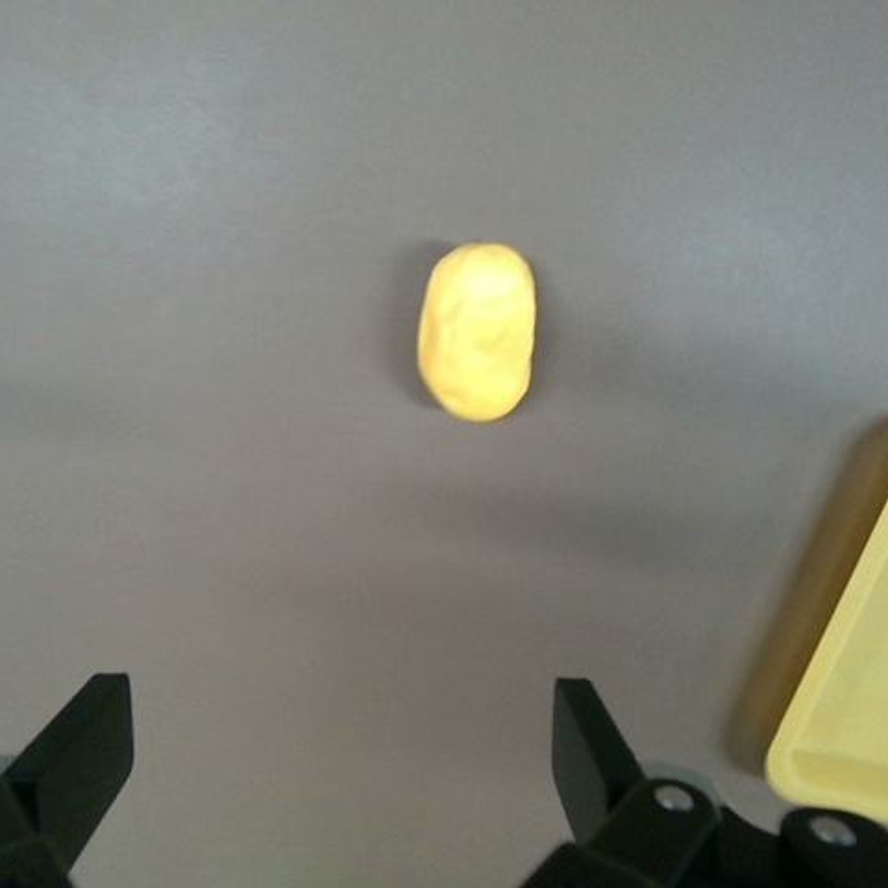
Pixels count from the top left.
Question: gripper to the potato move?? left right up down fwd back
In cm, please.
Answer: 5.5 centimetres to the right, 10.4 centimetres up, 19.8 centimetres forward

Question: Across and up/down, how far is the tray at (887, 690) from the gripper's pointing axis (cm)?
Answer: 32.7 centimetres to the right, 11.5 centimetres down

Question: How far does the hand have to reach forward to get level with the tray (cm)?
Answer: 28.0 centimetres

